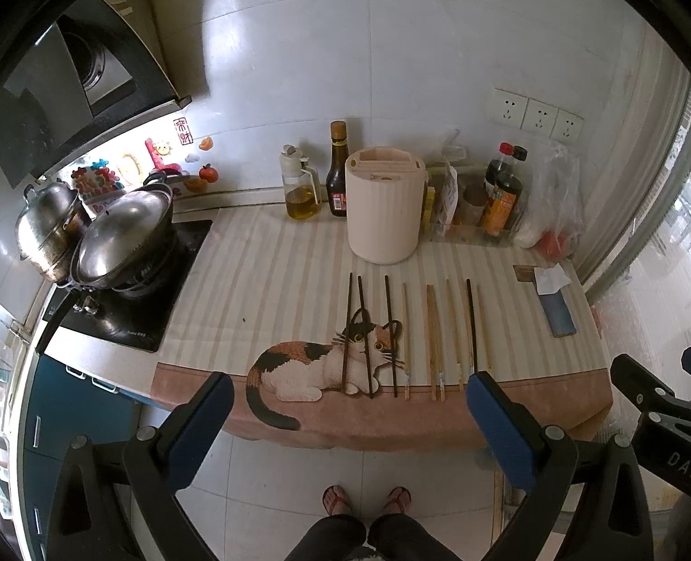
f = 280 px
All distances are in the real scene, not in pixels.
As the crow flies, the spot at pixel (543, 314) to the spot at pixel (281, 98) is 73.2 centimeters.
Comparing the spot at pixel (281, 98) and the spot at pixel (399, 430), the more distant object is the spot at pixel (281, 98).
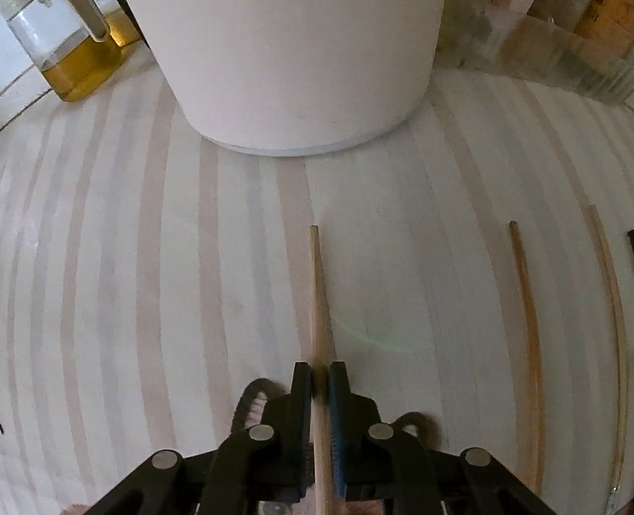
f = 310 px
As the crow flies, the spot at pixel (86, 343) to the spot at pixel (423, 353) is 17.6 centimeters.
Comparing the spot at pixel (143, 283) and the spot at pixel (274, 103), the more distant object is the spot at pixel (143, 283).
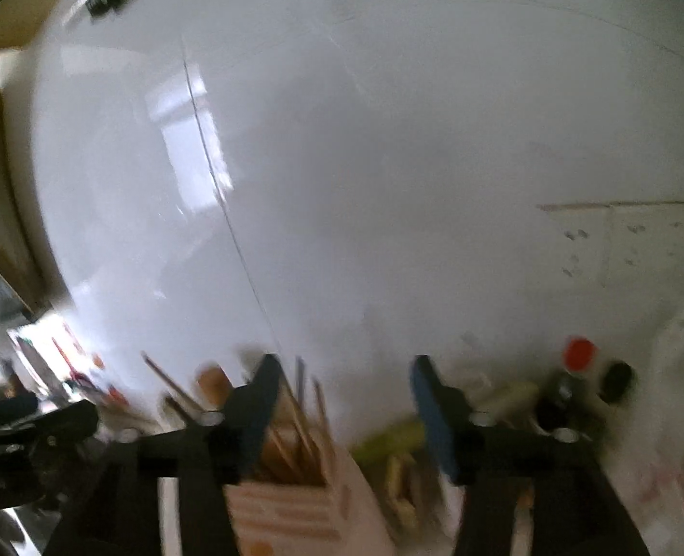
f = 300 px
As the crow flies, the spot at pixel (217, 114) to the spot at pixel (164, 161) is 7.0 centimeters.
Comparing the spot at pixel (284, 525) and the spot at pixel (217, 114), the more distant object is the spot at pixel (217, 114).
